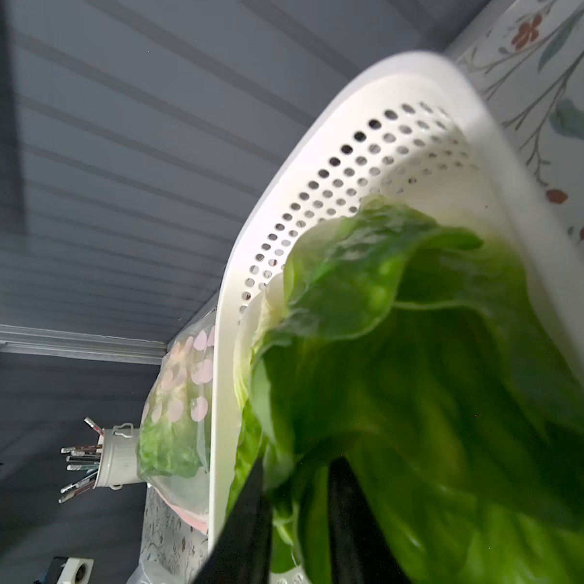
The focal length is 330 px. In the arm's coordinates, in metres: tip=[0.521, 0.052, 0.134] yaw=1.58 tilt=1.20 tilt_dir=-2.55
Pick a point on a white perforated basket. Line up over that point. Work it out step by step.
White perforated basket: pixel (356, 121)
Going straight down, the gripper lands at: (500, 466)
Error right in the image ≈ -0.002 m
Error up in the image ≈ 0.159 m
Image right, in the arm's axes = (cos(yaw), sin(yaw)) = (cos(1.58), sin(1.58)) = (-0.009, 1.000)
Image up, in the arm's axes = (-sin(yaw), cos(yaw)) = (-1.000, -0.009)
Move = error right × image right + error up × image up = -0.002 × (-0.009, 1.000) + 0.159 × (-1.000, -0.009) = (-0.159, -0.003) m
Target = tip + move = (0.521, 0.052) + (-0.159, -0.003) = (0.362, 0.049) m
Length of the move = √((-0.159)² + (-0.003)²) = 0.159 m
Lined up already (within 0.02 m)? 0.159 ≥ 0.02, so no
